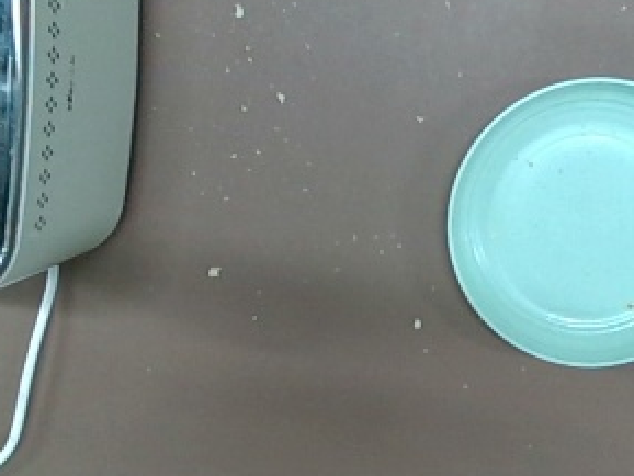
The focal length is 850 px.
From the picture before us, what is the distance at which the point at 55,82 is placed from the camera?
0.473 meters

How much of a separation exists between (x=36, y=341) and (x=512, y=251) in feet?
1.159

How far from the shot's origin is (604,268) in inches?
22.75

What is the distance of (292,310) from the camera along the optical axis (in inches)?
24.42

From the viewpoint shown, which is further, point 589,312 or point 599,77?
point 589,312

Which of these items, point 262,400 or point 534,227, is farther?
point 262,400

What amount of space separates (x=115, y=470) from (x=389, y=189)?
29.9 centimetres

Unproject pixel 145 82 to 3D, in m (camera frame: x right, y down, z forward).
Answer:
(-0.119, -0.110, 0.607)

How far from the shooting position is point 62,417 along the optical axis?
660 millimetres

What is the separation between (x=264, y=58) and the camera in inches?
23.35

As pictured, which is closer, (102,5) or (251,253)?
(102,5)

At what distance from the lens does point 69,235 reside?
1.741 feet

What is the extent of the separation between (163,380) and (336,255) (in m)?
0.161

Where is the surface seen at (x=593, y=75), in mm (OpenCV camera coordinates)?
(189, -111, 563)

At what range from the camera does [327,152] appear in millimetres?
598

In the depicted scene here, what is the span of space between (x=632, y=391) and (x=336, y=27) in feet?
1.092

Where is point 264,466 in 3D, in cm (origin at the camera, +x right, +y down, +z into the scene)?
(-3.8, 17.0, 64.4)

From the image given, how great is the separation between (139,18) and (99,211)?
0.459 feet

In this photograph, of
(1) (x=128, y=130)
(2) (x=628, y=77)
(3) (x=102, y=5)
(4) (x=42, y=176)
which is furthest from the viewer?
(1) (x=128, y=130)

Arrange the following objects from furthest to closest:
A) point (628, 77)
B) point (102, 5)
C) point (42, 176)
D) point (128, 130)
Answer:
point (128, 130)
point (628, 77)
point (102, 5)
point (42, 176)

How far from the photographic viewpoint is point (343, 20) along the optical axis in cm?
58.1

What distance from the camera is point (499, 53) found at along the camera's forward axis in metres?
0.570

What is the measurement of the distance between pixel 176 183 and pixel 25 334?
0.164 metres
